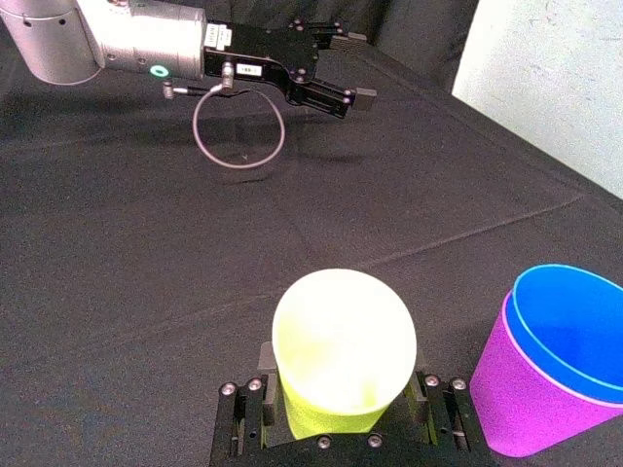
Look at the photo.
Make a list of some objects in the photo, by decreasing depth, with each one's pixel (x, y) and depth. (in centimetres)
blue cup: [568, 320], 19.6 cm
purple cup: [521, 413], 17.0 cm

